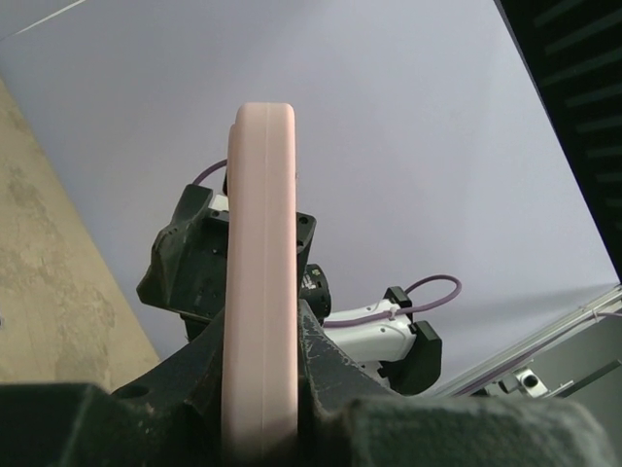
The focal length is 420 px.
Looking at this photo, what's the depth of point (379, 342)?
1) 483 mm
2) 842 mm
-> 1
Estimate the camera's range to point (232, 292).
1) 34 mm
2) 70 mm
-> 2
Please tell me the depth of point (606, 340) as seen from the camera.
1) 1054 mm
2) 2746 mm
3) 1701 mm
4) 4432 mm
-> 2
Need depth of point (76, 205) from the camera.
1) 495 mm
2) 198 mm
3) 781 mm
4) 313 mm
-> 3
